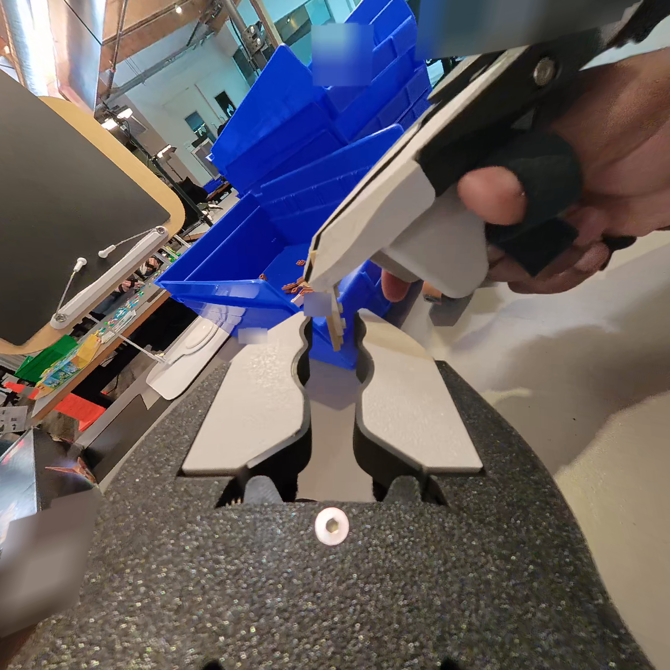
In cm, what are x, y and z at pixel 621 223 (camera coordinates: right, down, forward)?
(12.2, -4.7, 11.9)

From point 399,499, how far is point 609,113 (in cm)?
13.3

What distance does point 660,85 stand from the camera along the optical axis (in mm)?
87

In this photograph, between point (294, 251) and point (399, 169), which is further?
point (294, 251)

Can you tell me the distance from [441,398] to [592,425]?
0.451 feet

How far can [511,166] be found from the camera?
8.6cm

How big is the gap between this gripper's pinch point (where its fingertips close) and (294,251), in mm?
355

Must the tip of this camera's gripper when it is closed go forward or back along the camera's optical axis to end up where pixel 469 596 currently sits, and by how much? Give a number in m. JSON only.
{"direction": "back", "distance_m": 0.102}

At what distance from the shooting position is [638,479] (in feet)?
0.438

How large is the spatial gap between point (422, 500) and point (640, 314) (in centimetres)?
21.0

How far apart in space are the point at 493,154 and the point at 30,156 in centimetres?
59.5

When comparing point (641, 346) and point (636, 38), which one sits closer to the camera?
point (636, 38)

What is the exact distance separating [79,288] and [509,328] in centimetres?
54.8

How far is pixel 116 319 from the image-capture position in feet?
5.332

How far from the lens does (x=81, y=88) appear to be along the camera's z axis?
4096mm

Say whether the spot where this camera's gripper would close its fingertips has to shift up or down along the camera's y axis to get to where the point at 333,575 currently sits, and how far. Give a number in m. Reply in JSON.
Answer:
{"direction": "down", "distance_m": 0.047}

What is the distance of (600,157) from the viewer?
99 millimetres

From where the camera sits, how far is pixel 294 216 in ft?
1.407

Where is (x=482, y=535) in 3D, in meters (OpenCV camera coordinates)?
(0.025, 0.035, 0.048)

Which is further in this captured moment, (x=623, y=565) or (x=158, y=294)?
(x=158, y=294)

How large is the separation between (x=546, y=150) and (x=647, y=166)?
0.047 m

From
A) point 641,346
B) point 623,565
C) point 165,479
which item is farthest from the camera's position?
point 641,346

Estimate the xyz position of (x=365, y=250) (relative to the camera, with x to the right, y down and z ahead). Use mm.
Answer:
(11, -30, 100)

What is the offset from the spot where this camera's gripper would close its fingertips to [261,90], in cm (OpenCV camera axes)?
(-8.3, -26.9, 17.7)

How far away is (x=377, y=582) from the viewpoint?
0.142 ft

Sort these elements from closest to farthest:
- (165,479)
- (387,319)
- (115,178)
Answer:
(165,479)
(387,319)
(115,178)

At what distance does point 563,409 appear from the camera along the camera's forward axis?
166 millimetres
